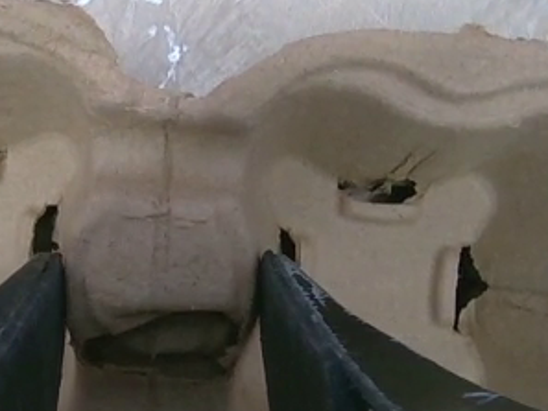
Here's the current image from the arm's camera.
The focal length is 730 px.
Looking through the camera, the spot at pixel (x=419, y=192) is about 18.6 centimeters away.
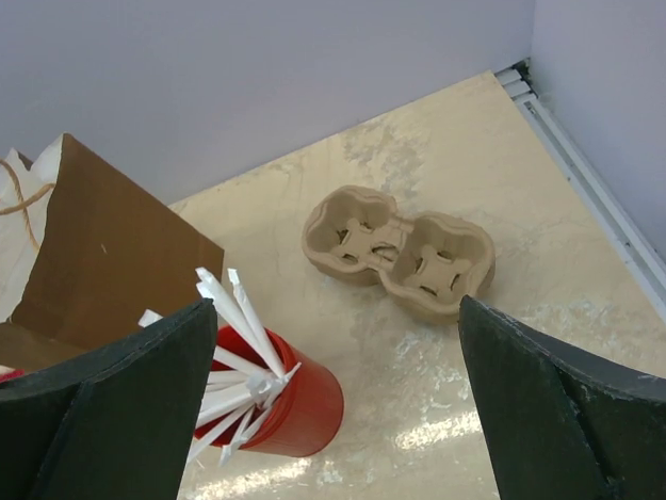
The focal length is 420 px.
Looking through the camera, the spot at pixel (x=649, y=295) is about 42.3 centimeters away.
